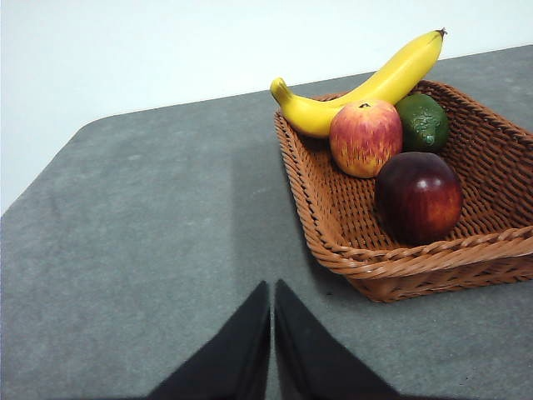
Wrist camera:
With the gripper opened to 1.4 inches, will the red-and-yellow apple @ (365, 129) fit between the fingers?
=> Nope.
